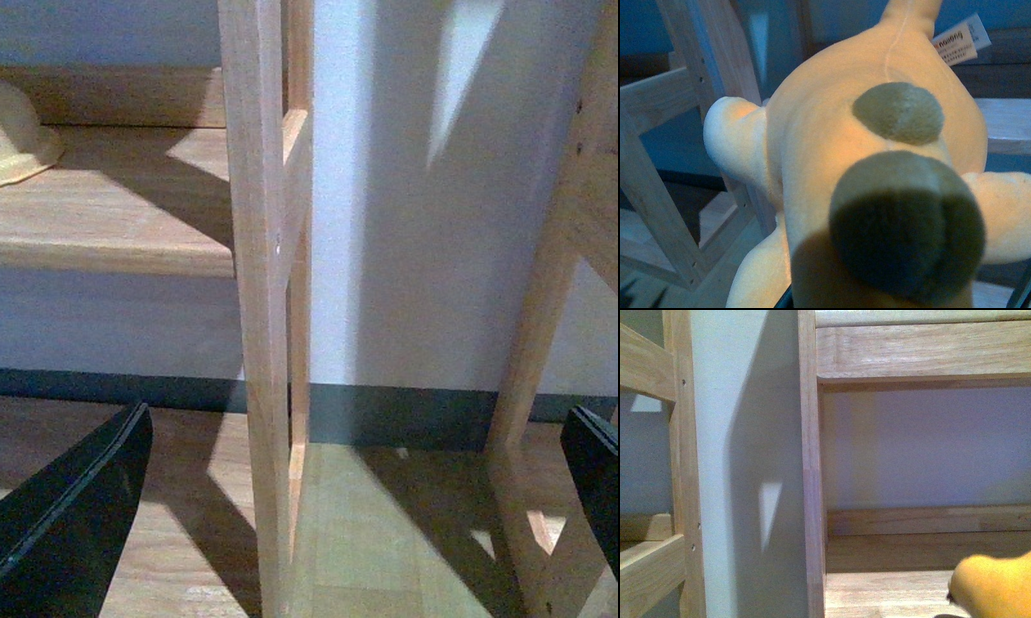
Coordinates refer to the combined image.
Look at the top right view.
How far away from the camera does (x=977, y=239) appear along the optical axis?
6.9 centimetres

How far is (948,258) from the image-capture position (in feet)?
0.216

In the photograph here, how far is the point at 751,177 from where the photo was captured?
0.129 m

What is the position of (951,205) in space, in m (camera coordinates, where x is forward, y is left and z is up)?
(0.069, -0.034, -0.014)

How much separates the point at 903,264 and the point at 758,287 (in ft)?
0.242

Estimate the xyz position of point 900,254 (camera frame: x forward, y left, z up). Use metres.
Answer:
(0.063, -0.018, -0.025)

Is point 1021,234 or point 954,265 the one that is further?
point 1021,234

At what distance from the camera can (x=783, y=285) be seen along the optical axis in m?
0.109

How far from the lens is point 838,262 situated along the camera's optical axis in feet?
0.234

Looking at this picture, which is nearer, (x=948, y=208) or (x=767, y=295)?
(x=948, y=208)

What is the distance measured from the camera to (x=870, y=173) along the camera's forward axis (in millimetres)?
72

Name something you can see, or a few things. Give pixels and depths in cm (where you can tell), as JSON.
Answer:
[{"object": "orange-yellow plush toy", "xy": [833, 161]}, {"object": "brownish nub", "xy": [907, 223], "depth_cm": 6.3}]

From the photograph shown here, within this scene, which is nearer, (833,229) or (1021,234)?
(833,229)

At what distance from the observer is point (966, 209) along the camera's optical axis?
0.070 metres

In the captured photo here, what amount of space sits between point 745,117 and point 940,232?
11.1 cm

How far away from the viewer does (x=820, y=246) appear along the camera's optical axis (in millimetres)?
75
